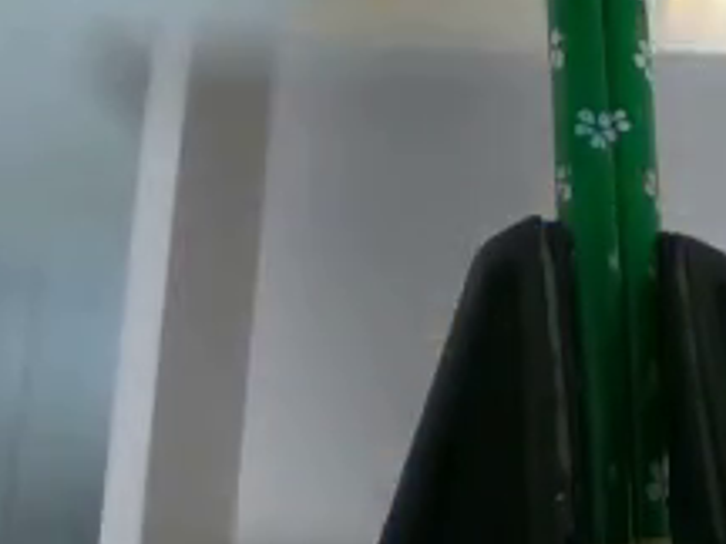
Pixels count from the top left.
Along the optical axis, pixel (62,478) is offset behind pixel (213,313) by 46.8 centimetres.
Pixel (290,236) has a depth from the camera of 65.2 centimetres.
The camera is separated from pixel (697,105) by 60.3 centimetres.
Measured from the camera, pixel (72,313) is 106.6 centimetres away.
